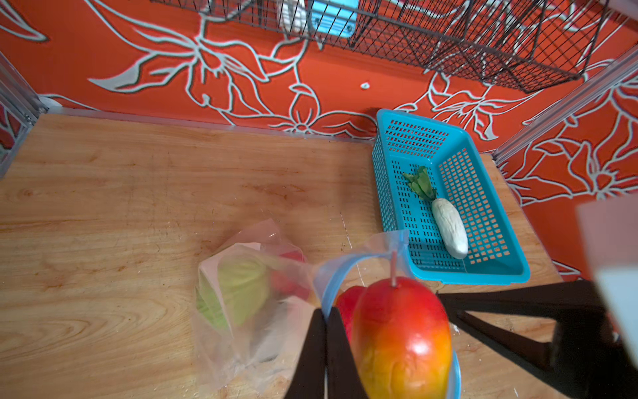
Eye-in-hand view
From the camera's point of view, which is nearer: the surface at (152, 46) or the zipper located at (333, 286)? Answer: The closer one is the zipper located at (333, 286).
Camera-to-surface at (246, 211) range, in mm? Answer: Close to 421mm.
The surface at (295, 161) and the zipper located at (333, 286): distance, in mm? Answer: Around 432mm, point to point.
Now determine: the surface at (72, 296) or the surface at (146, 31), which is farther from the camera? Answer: That's the surface at (146, 31).
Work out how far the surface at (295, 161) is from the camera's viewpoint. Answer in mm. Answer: I'd estimate 508mm.
